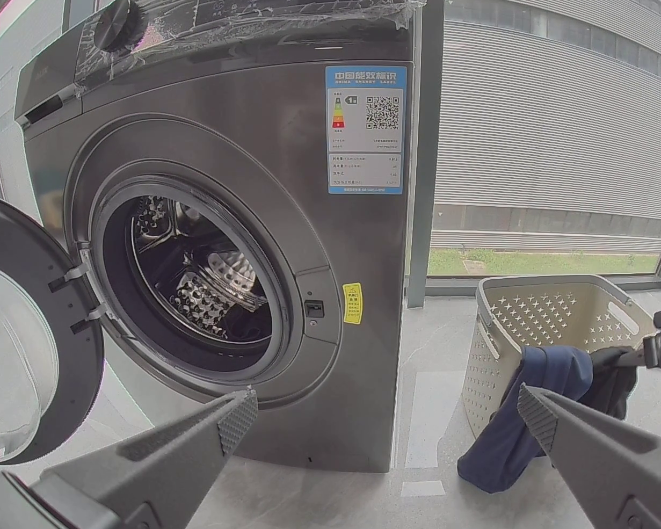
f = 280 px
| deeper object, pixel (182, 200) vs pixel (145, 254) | pixel (145, 254) |
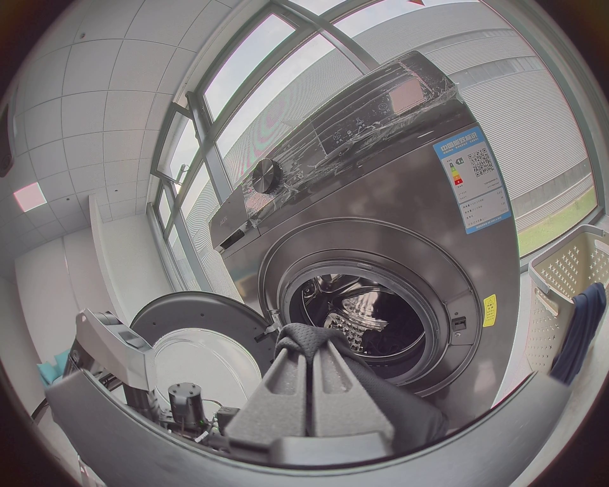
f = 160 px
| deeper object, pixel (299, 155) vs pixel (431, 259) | pixel (299, 155) |
